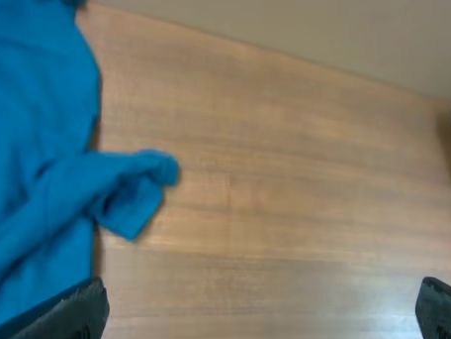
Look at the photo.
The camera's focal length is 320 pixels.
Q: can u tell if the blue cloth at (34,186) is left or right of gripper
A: Left, that's it.
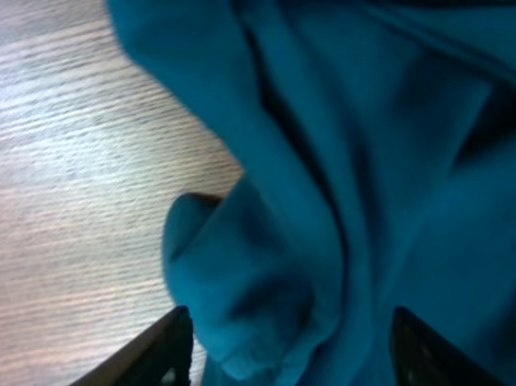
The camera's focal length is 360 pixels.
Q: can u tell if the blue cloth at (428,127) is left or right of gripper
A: Right, that's it.
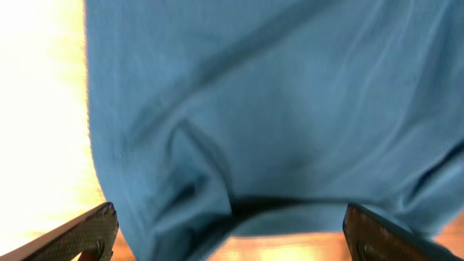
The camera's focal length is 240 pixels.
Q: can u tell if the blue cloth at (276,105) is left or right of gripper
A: Right, that's it.
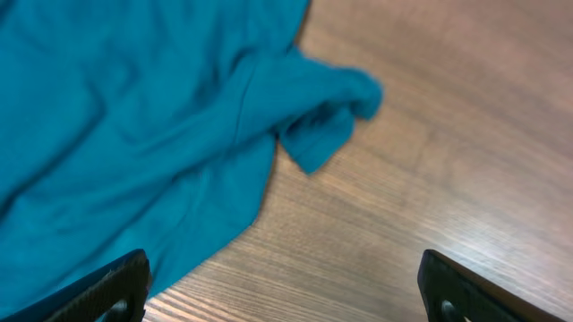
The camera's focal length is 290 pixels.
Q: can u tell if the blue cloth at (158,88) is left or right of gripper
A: Left, that's it.
